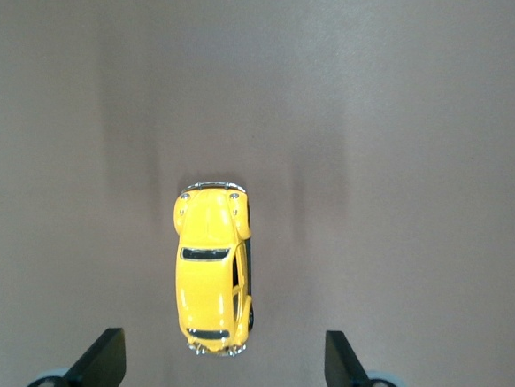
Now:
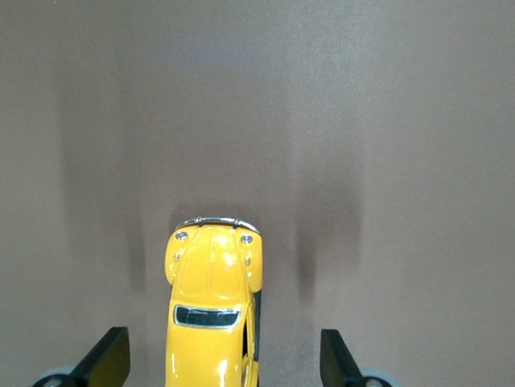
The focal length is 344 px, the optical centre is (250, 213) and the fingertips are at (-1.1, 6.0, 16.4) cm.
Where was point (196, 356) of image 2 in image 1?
[197, 283]
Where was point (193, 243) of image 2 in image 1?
[193, 201]
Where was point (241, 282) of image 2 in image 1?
[230, 228]
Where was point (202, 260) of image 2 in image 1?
[200, 213]
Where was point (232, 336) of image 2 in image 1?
[223, 266]
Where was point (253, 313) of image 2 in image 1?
[243, 255]
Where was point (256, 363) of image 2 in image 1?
[249, 296]
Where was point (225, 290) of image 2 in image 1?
[218, 235]
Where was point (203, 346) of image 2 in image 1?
[202, 276]
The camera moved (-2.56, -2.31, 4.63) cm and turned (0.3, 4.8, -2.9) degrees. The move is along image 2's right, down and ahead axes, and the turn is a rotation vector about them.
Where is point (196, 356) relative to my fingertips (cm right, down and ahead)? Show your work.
Match in image 1: (197, 283)
Lens distortion: small
Corrected for the turn = (197, 283) rotated by (-0.3, -4.8, 2.9) degrees = (163, 283)
Shift in y = 283 − 356 = -73 px
Pixels from centre = 283 − 213 = 70 px
Depth = (focal length × move down − pixels from centre × move ahead) ÷ shift = (344 × (-2.31) − 70 × 4.63) ÷ (-73) = (-794.64 − 324.1) ÷ (-73) = -1118.74 ÷ (-73) = 15.3 cm
Right of the camera = (x − centre x) × depth ÷ focal length = (196 − 250) × 15.3 ÷ 344 = -2.4 cm
Down from the camera = (y − centre y) × depth ÷ focal length = (356 − 213) × 15.3 ÷ 344 = 6.4 cm
From the fingertips = (right, down, depth) − fingertips = (-2.4, 6.4, 15.3) − (-1.1, 6.0, 16.4) = (-1.3, 0.4, -1.1) cm
Is that point where the fingertips would close? yes
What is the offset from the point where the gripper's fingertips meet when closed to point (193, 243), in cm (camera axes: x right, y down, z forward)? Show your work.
Match in image 1: (193, 201)
Lens distortion: small
Corrected for the turn = (193, 201) rotated by (-0.3, -4.8, 2.9) degrees = (164, 199)
Shift in y = 199 − 243 = -44 px
Pixels from centre = 199 − 213 = -14 px
Depth = (focal length × move down − pixels from centre × move ahead) ÷ shift = (344 × (-2.31) − (-14) × 4.63) ÷ (-44) = (-794.64 − (-64.82)) ÷ (-44) = -729.82 ÷ (-44) = 16.6 cm
Right of the camera = (x − centre x) × depth ÷ focal length = (193 − 250) × 16.6 ÷ 344 = -2.8 cm
Down from the camera = (y − centre y) × depth ÷ focal length = (243 − 213) × 16.6 ÷ 344 = 1.4 cm
From the fingertips = (right, down, depth) − fingertips = (-2.8, 1.4, 16.6) − (-1.1, 6.0, 16.4) = (-1.7, -4.6, 0.2) cm
Is that point where the fingertips would close? no
